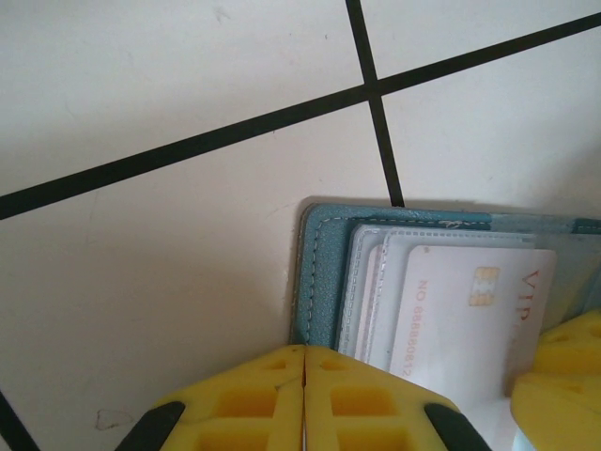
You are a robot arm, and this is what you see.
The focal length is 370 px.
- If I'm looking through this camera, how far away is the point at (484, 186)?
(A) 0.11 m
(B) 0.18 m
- A
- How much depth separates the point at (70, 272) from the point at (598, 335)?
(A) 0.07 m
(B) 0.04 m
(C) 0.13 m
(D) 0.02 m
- B
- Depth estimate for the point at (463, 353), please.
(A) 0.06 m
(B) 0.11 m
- B
